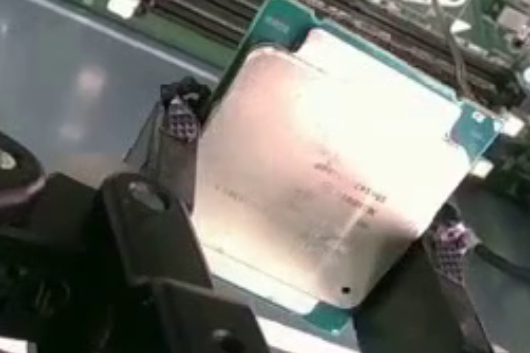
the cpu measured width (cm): 4.4
